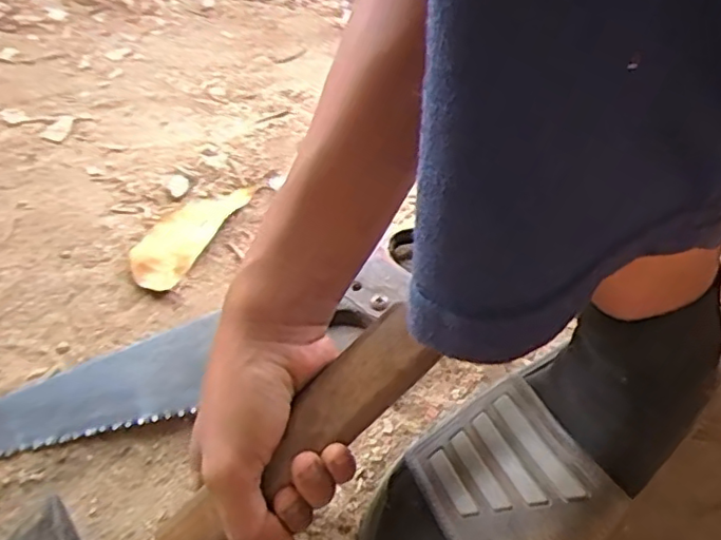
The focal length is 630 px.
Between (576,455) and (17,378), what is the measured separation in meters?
0.34

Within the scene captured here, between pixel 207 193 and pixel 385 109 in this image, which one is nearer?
pixel 385 109

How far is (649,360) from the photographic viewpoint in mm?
280

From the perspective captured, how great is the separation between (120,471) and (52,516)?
5.2 cm

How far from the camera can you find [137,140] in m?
0.54

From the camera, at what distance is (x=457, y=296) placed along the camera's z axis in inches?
7.26

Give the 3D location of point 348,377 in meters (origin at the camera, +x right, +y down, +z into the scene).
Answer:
(-0.005, 0.051, 0.304)

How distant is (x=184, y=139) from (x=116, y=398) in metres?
0.23

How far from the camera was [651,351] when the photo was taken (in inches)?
11.03

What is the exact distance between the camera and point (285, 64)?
589 mm

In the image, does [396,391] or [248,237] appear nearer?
[396,391]

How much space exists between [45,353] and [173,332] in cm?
8.4

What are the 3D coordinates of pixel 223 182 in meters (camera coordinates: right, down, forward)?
(-0.107, -0.068, 0.500)

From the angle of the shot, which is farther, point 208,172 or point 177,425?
point 208,172

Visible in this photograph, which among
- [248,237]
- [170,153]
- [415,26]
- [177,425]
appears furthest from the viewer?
[170,153]

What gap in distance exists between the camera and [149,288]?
1.453ft

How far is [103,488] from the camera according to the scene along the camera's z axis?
0.38m

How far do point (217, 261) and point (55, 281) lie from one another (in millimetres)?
114

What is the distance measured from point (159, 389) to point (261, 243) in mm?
154

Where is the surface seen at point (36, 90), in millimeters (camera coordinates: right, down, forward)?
(-288, -160, 575)

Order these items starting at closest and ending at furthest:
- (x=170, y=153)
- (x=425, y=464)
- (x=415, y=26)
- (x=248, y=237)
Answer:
(x=415, y=26) → (x=425, y=464) → (x=248, y=237) → (x=170, y=153)

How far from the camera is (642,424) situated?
0.29 m

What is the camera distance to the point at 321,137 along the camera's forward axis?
0.984ft
